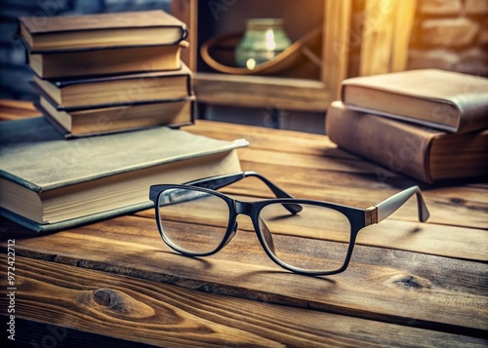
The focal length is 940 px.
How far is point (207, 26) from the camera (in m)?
1.82
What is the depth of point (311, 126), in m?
1.75
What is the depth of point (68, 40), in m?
1.01
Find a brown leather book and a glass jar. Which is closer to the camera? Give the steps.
Brown leather book: at (101, 31), depth ≈ 102.0 cm
Glass jar: at (261, 42), depth ≈ 165.7 cm
Depths: 102.0 < 165.7
Answer: brown leather book
